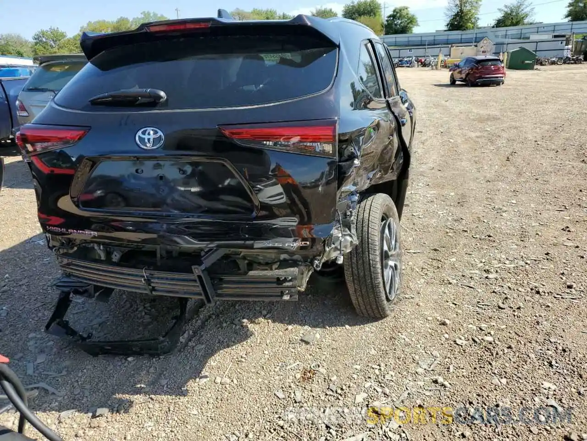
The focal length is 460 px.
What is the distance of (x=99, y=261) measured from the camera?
260 centimetres

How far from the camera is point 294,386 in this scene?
8.84 ft

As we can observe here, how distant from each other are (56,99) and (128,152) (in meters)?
0.78

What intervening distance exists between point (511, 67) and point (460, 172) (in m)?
35.6

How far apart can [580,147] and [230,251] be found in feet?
26.2

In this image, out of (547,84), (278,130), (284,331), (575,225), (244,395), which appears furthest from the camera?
(547,84)

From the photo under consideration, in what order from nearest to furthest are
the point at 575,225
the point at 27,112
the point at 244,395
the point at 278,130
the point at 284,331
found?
the point at 278,130 < the point at 244,395 < the point at 284,331 < the point at 575,225 < the point at 27,112

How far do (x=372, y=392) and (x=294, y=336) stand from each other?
728 mm

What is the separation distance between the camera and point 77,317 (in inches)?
135

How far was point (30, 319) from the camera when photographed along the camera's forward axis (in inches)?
135

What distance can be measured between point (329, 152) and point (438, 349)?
1572 mm

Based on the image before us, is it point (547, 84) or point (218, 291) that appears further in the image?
point (547, 84)

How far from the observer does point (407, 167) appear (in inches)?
159

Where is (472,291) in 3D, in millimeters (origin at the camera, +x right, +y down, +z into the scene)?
(1419, 563, 3629)

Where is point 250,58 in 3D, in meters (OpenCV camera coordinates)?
(-0.23, -0.89, 2.50)

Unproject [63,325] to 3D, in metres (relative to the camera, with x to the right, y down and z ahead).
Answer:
(-1.46, 0.66, 2.89)

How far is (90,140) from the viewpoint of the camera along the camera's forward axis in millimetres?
2396

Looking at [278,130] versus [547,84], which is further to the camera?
[547,84]

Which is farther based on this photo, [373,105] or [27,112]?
[27,112]

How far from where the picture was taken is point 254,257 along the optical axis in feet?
7.99

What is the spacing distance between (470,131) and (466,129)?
224 mm

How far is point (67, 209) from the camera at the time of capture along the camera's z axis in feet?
8.32

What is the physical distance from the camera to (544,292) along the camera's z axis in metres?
3.53
